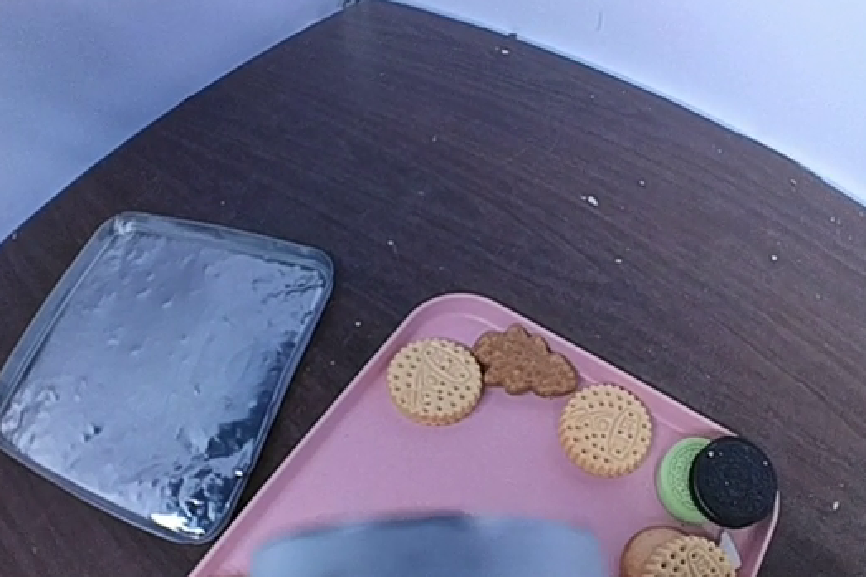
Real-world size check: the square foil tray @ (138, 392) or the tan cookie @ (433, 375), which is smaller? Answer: the tan cookie
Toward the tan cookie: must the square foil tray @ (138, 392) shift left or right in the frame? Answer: right
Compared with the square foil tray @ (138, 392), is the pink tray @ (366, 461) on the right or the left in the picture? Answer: right
